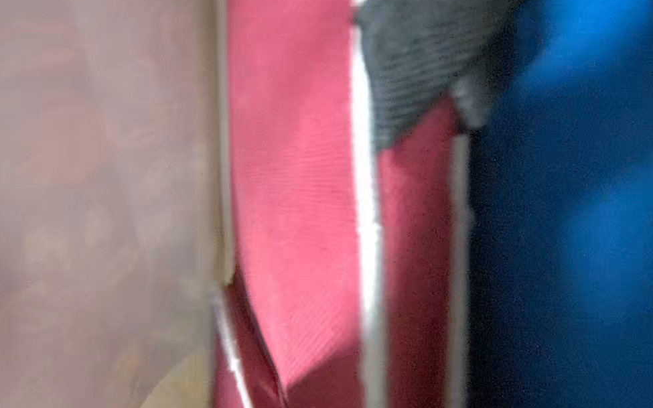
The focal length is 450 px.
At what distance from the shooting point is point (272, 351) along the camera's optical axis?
11.4 centimetres

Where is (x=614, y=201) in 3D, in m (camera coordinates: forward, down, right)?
(0.079, 0.000, 0.054)

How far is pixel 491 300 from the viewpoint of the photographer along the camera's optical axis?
0.309 ft

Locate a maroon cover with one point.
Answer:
(299, 167)

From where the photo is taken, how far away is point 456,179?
92mm

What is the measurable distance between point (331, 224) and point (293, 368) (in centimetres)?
3.1

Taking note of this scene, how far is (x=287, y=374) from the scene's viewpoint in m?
0.103

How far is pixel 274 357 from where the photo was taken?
11.2 centimetres

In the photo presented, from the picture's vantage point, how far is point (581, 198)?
0.272 ft

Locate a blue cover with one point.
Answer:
(611, 238)

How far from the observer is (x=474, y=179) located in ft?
0.316

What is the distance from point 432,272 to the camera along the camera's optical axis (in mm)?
89

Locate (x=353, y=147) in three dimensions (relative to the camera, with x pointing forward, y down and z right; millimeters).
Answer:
(95, -11, 6)
